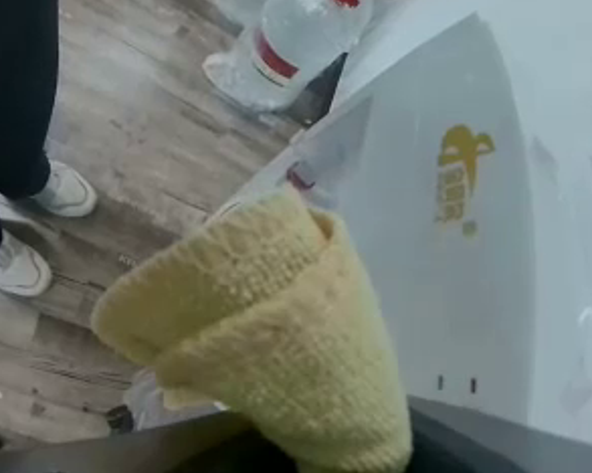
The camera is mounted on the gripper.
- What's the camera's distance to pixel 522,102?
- I'd say 0.400 metres.
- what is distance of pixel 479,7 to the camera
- Maybe 0.606 metres.
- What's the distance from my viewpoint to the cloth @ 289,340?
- About 0.063 metres.
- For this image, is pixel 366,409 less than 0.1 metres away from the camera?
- Yes
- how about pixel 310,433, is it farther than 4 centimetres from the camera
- Yes
